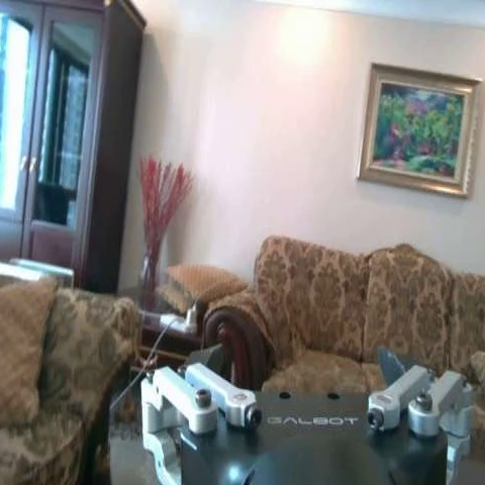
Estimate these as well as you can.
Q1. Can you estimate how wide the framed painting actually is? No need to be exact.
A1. Roughly 0.8 metres

